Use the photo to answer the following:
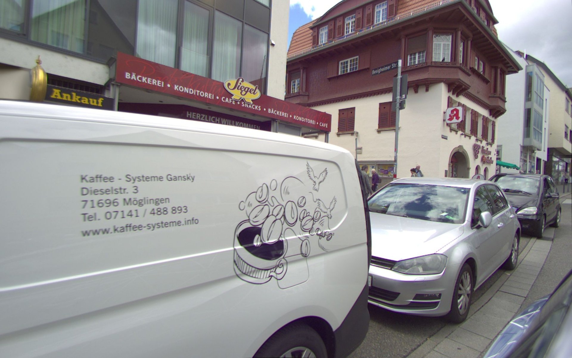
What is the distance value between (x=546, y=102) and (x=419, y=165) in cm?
2696

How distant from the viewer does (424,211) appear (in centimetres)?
496

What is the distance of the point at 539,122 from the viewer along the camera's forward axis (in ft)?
85.1

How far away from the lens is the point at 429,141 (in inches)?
618

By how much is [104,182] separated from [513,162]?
31.7m

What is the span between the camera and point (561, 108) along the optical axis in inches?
1352

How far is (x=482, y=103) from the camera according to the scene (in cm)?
1876

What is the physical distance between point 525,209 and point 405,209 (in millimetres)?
5674

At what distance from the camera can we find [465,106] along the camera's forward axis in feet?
55.3

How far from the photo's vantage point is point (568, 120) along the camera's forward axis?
3431cm

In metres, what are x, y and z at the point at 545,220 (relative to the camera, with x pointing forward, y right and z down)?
(7.42, 6.61, 1.08)

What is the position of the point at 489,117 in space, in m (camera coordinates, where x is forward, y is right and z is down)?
(19.57, 13.68, -3.68)

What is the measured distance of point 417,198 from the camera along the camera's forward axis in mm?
5202

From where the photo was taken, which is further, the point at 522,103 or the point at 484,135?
the point at 522,103

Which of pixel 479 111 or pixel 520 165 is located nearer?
pixel 479 111

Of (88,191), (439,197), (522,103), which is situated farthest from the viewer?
(522,103)

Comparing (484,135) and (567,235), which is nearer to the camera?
(567,235)

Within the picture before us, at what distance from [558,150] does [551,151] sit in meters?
0.79

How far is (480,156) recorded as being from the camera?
18.5 m

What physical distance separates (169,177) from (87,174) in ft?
1.10

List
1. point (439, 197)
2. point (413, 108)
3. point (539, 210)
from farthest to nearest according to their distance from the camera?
point (413, 108) → point (539, 210) → point (439, 197)

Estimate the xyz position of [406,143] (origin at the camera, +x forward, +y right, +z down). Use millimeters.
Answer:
(16570, 6962, -1717)

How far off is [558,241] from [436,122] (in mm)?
9790
